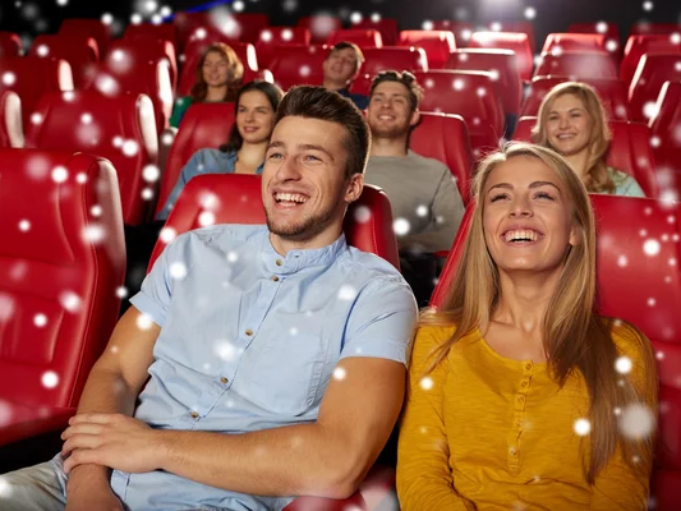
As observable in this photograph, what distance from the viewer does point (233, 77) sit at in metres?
4.58

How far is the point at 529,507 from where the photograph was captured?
129 cm

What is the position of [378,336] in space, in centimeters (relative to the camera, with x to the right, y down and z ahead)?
(6, 13, 139)

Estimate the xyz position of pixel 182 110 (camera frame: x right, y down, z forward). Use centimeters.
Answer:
(-87, -80, 480)

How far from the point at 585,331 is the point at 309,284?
477 mm

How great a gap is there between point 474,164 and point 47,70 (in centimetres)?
304

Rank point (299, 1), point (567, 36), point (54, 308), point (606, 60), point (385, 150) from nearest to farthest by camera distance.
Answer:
point (54, 308), point (385, 150), point (606, 60), point (567, 36), point (299, 1)

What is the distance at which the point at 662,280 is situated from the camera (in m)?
1.44

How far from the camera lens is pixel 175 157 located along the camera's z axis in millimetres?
3259

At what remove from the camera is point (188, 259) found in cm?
162

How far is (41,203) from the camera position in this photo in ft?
5.41

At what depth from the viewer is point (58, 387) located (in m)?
1.62

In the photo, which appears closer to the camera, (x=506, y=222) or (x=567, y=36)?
(x=506, y=222)

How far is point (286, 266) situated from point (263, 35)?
689 centimetres

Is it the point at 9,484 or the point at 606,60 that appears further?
the point at 606,60

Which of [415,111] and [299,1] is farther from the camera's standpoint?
[299,1]

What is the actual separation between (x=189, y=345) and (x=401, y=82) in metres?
2.00

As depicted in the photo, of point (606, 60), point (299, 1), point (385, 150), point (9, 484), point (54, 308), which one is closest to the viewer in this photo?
point (9, 484)

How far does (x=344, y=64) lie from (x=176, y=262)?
357 cm

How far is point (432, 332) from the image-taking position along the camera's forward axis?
1482mm

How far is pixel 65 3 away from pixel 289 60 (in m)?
3.80

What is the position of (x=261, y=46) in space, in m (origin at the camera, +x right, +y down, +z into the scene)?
(-0.71, -1.87, 7.81)

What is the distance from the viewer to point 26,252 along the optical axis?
1.69 meters
